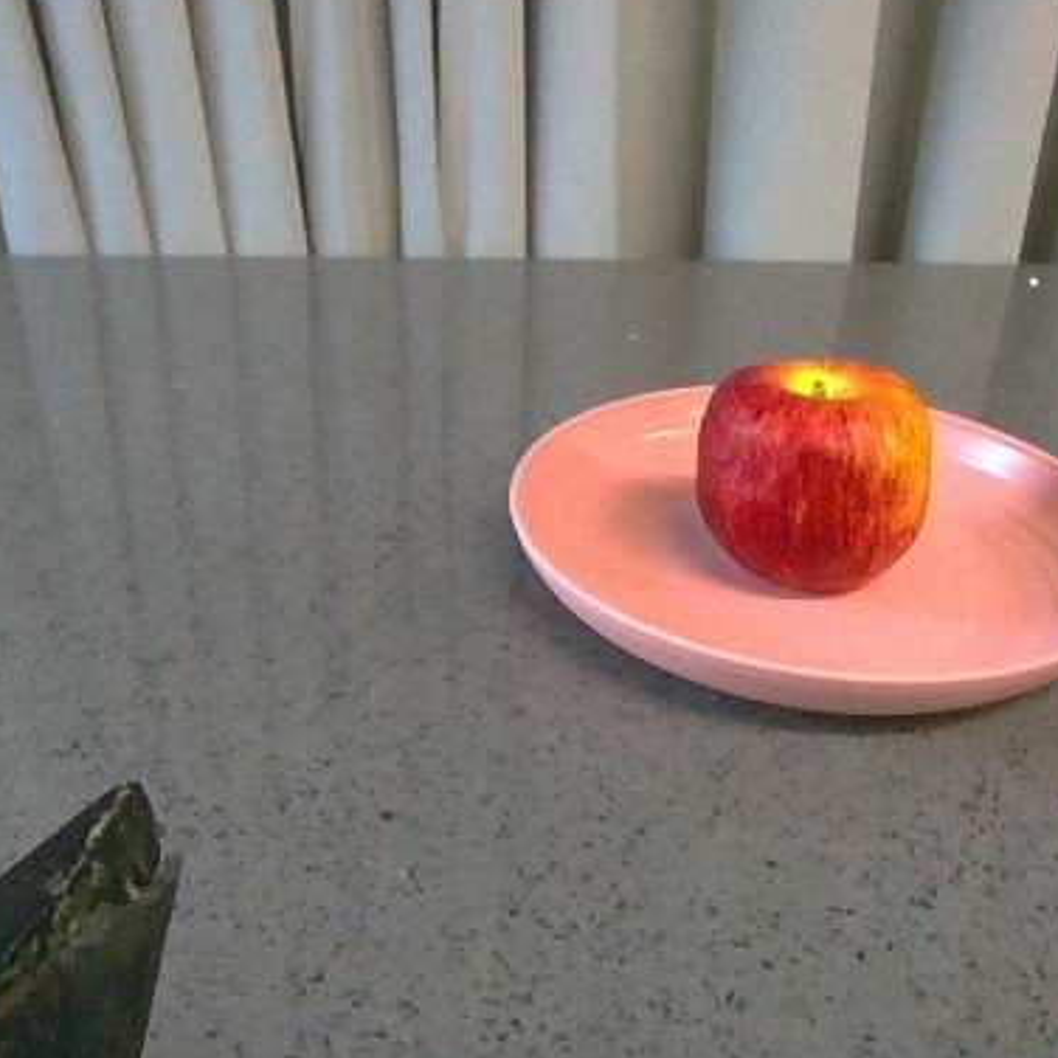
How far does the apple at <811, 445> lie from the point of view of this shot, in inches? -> 12.4 in
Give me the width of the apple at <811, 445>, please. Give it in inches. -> 2.7 in
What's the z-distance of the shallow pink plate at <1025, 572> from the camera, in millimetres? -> 354 mm
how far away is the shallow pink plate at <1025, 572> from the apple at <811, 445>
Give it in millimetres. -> 95 mm
